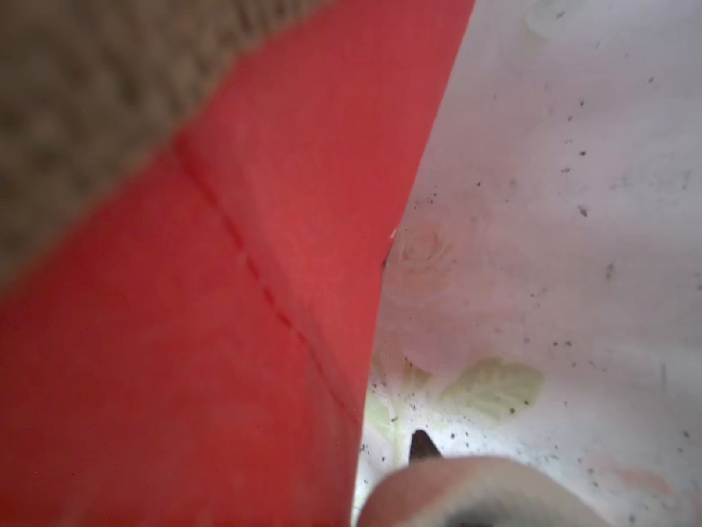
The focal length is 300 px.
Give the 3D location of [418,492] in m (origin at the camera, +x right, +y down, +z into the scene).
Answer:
(0.012, 0.038, 0.051)

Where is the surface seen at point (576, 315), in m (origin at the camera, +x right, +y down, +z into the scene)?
(0.102, 0.022, 0.134)

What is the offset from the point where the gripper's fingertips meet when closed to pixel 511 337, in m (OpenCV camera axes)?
(0.082, -0.019, 0.056)

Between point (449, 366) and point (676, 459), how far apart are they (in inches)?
3.43

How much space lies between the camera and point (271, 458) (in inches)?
2.02

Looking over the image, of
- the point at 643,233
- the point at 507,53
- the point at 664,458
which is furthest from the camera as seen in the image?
the point at 507,53

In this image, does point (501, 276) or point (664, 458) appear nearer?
point (664, 458)

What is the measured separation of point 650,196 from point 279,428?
171mm

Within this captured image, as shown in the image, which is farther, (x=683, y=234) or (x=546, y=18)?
(x=546, y=18)

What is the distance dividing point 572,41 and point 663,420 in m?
0.18

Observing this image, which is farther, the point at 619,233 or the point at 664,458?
the point at 619,233

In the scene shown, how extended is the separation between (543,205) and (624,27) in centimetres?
9.4

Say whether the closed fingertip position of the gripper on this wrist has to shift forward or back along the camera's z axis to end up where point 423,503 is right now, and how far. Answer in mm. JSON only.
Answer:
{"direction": "back", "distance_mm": 44}

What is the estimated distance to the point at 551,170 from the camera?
0.16 m

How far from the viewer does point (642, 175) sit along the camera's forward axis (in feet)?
0.44

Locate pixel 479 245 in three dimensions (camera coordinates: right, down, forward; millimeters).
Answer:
(75, -10, 174)

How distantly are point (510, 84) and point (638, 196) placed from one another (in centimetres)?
10.2

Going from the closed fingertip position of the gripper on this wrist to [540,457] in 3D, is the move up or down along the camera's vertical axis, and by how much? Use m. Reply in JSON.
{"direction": "down", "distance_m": 0.026}

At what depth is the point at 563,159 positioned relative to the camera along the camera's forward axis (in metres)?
0.16

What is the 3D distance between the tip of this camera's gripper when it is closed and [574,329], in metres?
0.11

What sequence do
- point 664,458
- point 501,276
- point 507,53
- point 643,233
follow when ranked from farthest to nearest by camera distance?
point 507,53 > point 501,276 > point 643,233 > point 664,458

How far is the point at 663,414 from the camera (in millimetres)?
109

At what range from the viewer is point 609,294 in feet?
0.42

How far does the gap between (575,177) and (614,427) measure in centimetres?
10.7

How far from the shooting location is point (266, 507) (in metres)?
0.07

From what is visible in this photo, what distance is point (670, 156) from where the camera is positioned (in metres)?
0.13

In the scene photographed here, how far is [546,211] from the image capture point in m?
0.16
